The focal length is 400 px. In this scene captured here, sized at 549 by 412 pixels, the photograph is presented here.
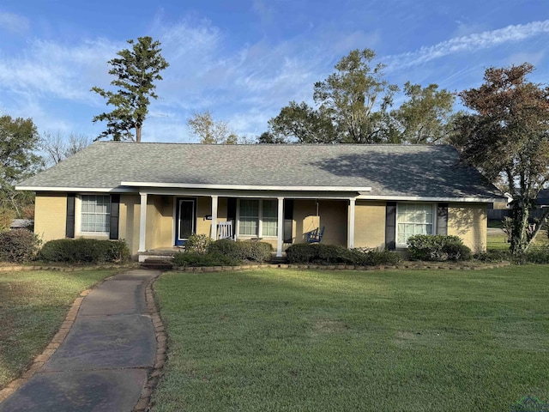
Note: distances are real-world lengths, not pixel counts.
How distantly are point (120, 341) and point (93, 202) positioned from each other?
403 inches

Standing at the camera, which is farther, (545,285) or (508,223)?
(508,223)

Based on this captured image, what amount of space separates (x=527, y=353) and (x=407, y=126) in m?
29.5

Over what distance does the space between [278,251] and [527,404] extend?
9948 mm

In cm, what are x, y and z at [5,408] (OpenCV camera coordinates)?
(-238, 180, 350)

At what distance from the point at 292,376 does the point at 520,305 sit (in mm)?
5136

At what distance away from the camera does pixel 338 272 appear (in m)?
11.2

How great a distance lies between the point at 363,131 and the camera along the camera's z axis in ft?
106

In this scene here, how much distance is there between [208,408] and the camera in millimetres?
3332

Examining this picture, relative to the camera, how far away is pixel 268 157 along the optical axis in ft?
53.7

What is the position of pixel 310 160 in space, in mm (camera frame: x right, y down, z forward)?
(1483, -1867, 16078)

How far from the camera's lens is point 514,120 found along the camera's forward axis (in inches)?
473

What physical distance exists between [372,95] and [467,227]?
69.1 ft

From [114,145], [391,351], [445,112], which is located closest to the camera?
[391,351]

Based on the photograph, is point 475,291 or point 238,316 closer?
point 238,316

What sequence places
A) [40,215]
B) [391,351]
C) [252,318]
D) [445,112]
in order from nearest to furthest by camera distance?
[391,351]
[252,318]
[40,215]
[445,112]

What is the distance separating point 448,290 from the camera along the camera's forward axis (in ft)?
27.6

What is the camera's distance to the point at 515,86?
1238 cm

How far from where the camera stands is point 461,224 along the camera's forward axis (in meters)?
13.6

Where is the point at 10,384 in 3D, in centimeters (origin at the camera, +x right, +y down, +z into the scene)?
(-265, 179, 396)

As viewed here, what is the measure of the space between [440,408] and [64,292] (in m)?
7.46

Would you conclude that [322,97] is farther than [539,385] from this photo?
Yes

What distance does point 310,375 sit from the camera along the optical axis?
3965 millimetres
